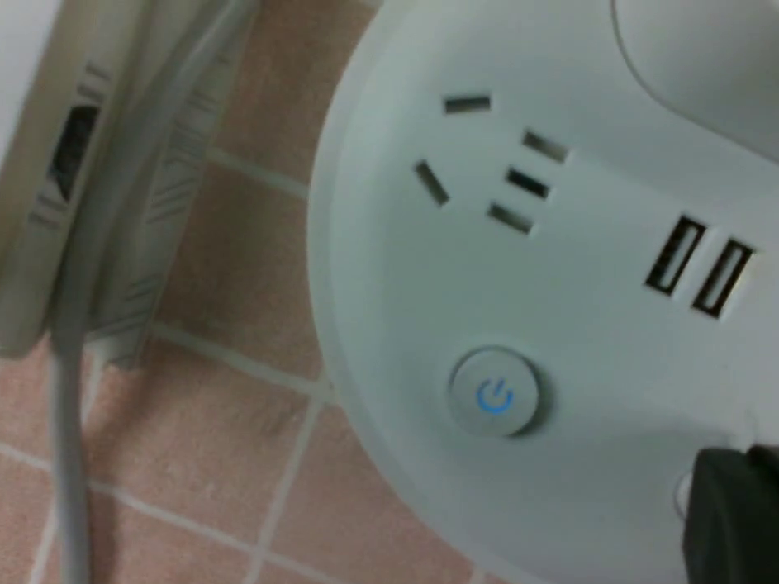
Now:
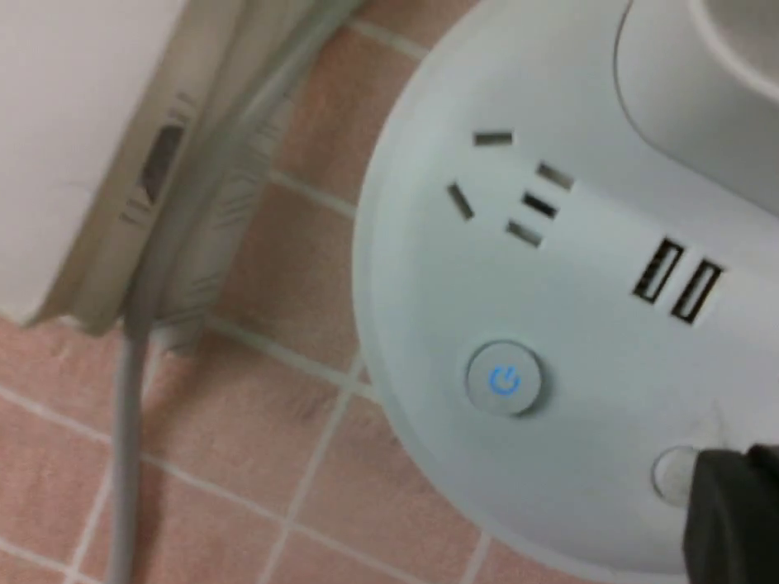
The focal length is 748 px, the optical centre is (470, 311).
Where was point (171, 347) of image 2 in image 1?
[112, 359]
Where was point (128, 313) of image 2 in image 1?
[54, 327]
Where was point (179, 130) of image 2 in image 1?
[93, 111]
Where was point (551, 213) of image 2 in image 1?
[542, 192]
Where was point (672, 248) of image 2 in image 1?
[691, 226]
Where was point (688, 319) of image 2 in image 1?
[713, 311]
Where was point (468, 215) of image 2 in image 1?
[442, 198]
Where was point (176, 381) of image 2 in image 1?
[121, 399]
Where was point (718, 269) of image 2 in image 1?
[747, 250]
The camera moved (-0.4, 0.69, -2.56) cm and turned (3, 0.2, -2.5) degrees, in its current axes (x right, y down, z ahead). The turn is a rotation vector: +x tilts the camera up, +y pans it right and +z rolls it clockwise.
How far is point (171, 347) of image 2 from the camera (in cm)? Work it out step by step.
Same point in image 1: (112, 359)
Lens distortion: small
Without the rotation = (112, 359) rotated by (-3, -0.2, 2.5) degrees = (105, 383)
Shift in x = 105 − 171 = -66 px
Pixels from centre = 105 − 470 = -365 px
Depth = (focal length × move right − pixels from centre × move ahead) / shift = (748 × (-0.4) − (-365) × (-2.56)) / (-66) = (-299.2 − 934.4) / (-66) = -1233.6 / (-66) = 18.7 cm
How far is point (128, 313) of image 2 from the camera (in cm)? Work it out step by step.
Same point in image 1: (54, 327)
Lens distortion: small
Without the rotation = (54, 327) rotated by (-3, -0.2, 2.5) degrees = (49, 348)
Shift in x = 49 − 128 = -79 px
Pixels from centre = 49 − 470 = -421 px
Depth = (focal length × move right − pixels from centre × move ahead) / shift = (748 × (-0.4) − (-421) × (-2.56)) / (-79) = (-299.2 − 1077.76) / (-79) = -1376.96 / (-79) = 17.4 cm
